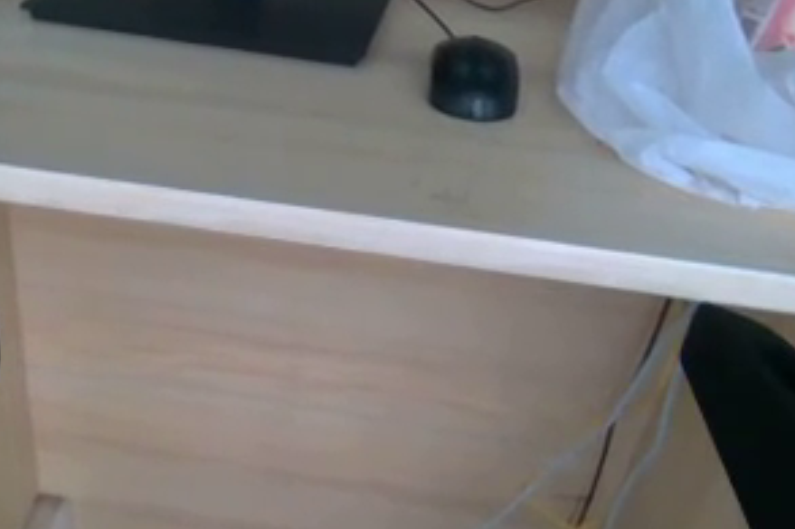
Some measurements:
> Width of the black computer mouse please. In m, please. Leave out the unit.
0.05
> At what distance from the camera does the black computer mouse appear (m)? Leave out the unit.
0.51
